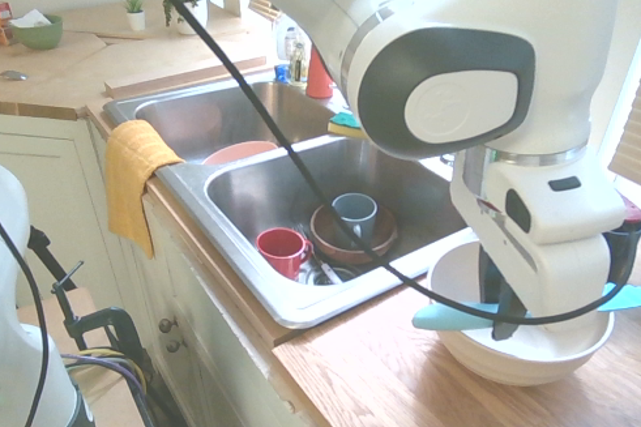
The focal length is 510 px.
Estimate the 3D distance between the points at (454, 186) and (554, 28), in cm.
22.2
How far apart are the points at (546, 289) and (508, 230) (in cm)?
7.2
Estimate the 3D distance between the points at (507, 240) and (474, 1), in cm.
19.4
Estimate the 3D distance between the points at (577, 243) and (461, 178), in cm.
16.1
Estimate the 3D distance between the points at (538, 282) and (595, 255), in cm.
4.3
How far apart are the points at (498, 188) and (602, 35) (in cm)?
11.5
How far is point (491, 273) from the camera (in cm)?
49.3
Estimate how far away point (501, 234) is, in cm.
42.3
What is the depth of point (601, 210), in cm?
33.7
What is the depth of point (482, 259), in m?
0.495
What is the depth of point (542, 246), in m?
0.350
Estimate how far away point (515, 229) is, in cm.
37.5
